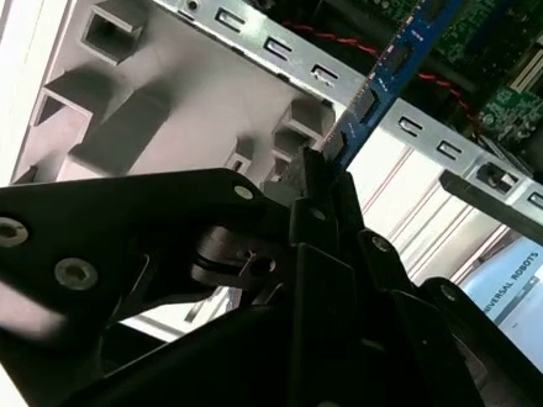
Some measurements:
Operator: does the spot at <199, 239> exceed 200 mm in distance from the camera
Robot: nope
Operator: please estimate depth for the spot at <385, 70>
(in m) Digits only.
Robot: 0.145
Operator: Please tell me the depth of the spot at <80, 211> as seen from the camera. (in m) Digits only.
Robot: 0.085
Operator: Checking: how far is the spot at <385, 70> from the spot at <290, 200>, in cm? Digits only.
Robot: 4.9
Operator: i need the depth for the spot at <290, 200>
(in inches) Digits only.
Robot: 5.2
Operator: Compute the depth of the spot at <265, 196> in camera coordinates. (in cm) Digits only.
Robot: 11.9
